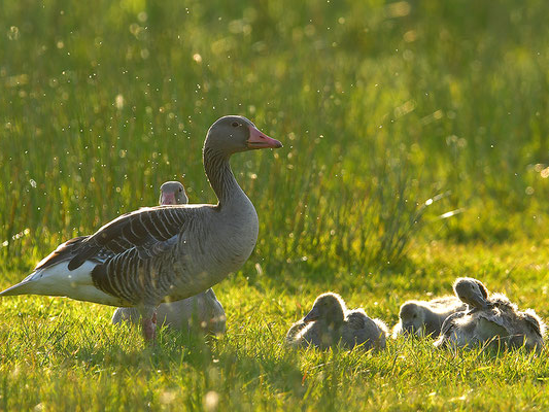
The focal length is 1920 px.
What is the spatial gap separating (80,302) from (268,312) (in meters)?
1.84

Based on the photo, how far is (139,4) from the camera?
40028 mm

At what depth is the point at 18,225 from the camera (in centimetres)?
2145

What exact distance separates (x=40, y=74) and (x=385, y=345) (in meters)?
9.44

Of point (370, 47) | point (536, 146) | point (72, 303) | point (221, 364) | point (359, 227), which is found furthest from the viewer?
point (370, 47)

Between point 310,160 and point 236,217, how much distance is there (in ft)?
28.1

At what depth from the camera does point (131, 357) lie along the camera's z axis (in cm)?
1280

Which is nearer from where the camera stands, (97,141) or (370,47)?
(97,141)

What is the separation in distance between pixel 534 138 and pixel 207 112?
32.2ft

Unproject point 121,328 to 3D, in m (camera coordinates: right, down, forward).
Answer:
(-1.18, 0.94, 14.80)

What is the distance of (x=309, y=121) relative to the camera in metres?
23.5

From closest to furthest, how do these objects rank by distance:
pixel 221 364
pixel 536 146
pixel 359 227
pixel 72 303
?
pixel 221 364, pixel 72 303, pixel 359 227, pixel 536 146

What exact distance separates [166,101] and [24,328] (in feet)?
26.2

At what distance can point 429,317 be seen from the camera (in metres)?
17.1

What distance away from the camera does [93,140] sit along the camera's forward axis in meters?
21.3

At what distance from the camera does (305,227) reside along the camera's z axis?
22.9 metres

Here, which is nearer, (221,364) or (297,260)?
(221,364)

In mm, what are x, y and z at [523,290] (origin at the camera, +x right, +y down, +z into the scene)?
(2678, 913, 20629)

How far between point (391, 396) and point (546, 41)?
28.1 meters

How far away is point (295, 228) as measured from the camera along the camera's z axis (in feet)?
73.9

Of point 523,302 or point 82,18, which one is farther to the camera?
point 82,18

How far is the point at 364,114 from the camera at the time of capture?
3031 cm

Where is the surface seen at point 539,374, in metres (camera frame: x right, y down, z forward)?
(1.88, 1.19, 13.60)
